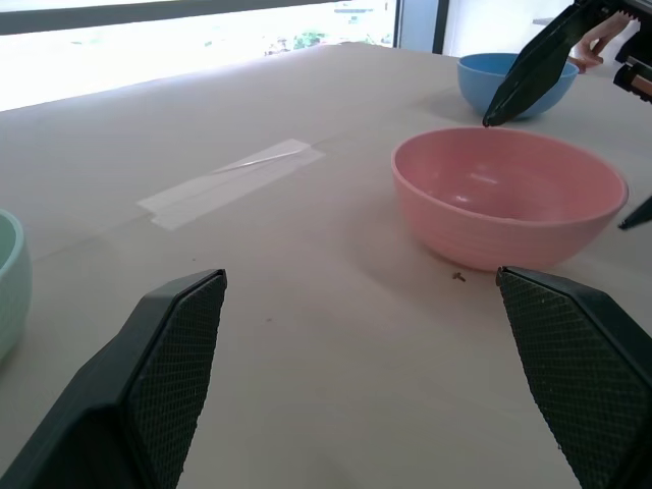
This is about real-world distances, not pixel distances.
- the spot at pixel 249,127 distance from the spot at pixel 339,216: 21.7 cm
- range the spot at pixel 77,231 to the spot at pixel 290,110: 30.3 cm
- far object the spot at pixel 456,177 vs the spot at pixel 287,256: the spot at pixel 456,177
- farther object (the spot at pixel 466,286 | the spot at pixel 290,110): the spot at pixel 290,110
